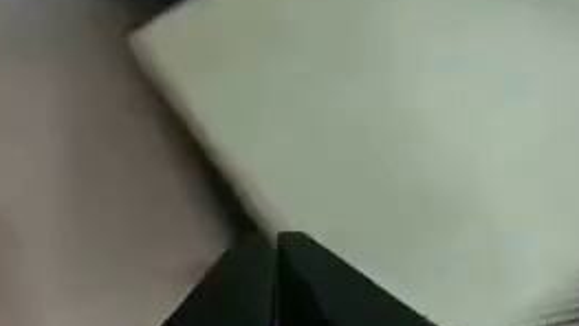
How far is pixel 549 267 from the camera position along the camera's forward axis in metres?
0.160

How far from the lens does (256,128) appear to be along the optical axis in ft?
0.451

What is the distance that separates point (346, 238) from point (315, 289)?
5.6 centimetres

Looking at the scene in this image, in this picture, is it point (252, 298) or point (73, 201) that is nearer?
point (252, 298)

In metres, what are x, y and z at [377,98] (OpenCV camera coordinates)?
(0.017, -0.013, 0.146)

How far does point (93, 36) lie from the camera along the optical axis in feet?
0.439

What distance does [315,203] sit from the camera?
0.140 metres

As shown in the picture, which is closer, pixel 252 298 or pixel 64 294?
pixel 252 298

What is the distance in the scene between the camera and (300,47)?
14.1cm

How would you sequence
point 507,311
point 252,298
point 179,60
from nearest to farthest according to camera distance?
point 252,298
point 179,60
point 507,311

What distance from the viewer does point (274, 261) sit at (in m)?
0.095

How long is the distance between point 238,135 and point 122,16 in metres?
0.032

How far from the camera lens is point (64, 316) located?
138 millimetres

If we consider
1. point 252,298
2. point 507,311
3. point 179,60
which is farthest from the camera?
point 507,311

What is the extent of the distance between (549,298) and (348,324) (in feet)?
0.318

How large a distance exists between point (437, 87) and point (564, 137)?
33mm

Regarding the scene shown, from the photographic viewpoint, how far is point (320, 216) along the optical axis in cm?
13.9

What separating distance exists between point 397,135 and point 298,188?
0.024 m

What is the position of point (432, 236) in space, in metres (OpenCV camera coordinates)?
(0.028, 0.015, 0.149)

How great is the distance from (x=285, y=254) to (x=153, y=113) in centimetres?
5.3

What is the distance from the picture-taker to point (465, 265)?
152mm

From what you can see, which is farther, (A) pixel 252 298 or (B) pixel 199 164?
(B) pixel 199 164

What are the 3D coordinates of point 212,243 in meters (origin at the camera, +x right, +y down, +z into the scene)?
(-0.016, 0.016, 0.145)
